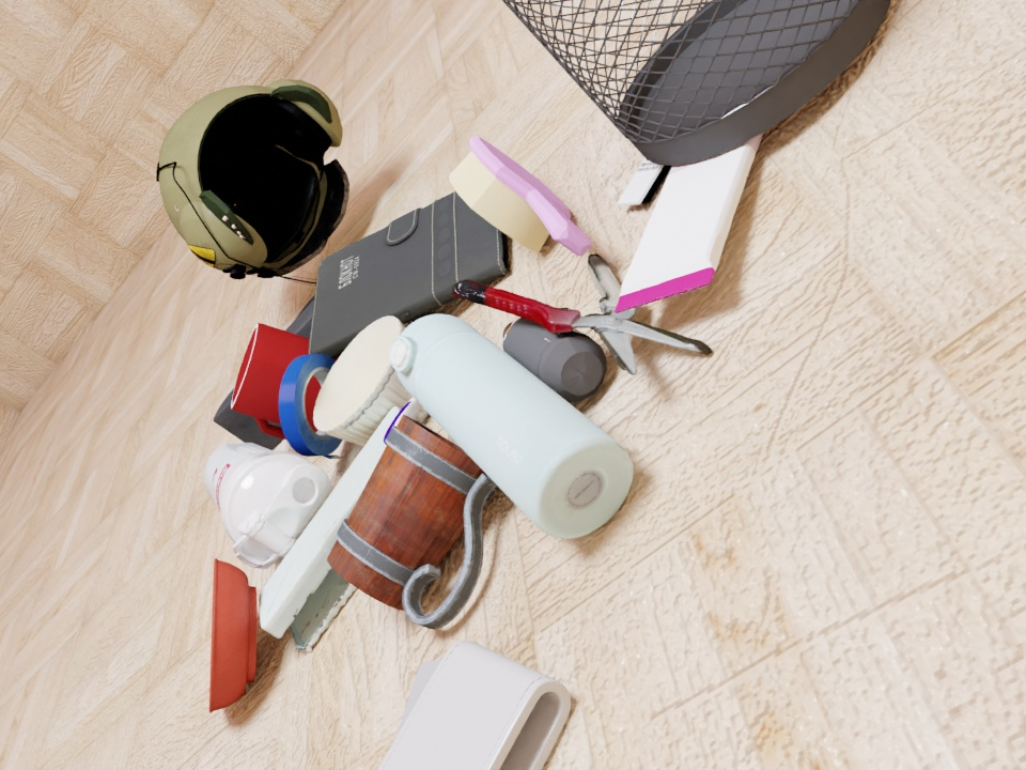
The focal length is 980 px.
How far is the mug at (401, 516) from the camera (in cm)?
65.2
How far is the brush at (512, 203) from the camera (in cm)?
78.3
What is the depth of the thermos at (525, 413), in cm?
62.2
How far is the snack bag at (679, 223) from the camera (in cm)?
63.5
